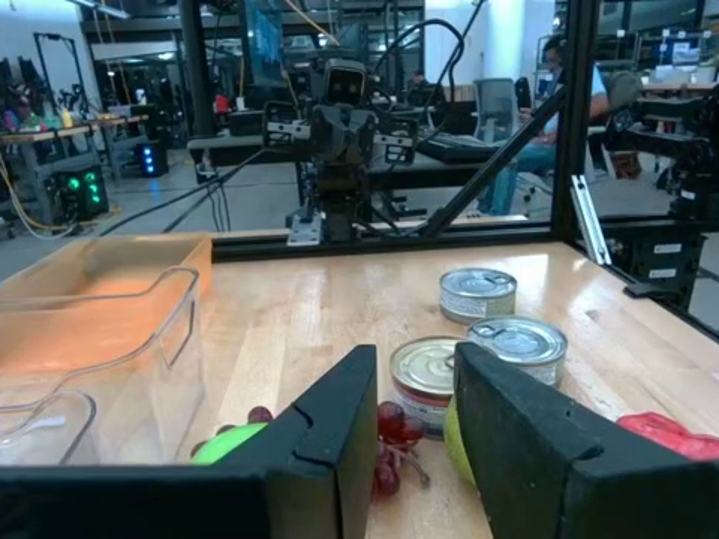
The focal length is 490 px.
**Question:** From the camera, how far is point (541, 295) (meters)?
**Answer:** Approximately 0.584 m.

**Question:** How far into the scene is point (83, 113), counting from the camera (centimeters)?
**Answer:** Approximately 471.2 cm.

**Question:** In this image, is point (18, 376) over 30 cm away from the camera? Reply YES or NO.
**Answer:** YES.

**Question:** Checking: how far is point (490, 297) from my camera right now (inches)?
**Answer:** Approximately 20.2 in.

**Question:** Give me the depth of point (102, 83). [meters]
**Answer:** Approximately 4.845 m.

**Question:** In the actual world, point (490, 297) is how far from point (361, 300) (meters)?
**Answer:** Approximately 0.162 m.

